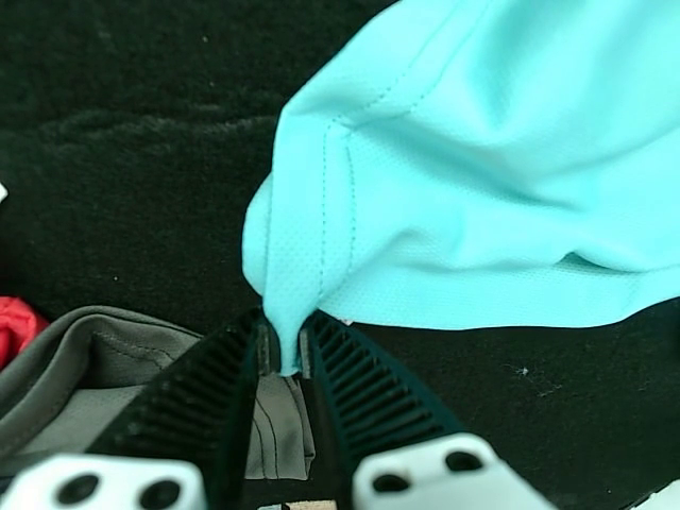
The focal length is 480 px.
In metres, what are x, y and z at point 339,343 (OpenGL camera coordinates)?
(0.003, -0.023, -0.115)

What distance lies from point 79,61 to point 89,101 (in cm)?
1.0

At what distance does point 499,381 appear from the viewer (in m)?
0.197

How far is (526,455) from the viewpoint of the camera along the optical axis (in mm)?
221

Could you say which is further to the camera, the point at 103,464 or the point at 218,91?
the point at 218,91

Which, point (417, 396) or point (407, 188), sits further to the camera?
point (407, 188)

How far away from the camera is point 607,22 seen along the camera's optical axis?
0.118m

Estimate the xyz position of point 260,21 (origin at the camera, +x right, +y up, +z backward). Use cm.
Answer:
(-1.7, 5.7, -12.2)

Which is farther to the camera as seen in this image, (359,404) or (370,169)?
(370,169)

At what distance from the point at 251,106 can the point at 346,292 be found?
60 mm

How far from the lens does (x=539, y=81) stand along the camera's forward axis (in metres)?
0.122

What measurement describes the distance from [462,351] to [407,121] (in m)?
0.101

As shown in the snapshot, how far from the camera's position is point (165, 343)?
17.1 centimetres

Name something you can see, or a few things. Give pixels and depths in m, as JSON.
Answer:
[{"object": "grey cloth", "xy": [96, 361], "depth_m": 0.175}]

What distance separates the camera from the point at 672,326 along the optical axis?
0.596 feet

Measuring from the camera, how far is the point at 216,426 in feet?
0.293

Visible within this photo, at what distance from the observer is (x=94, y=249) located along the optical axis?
0.155 m

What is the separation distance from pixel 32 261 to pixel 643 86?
0.186 metres
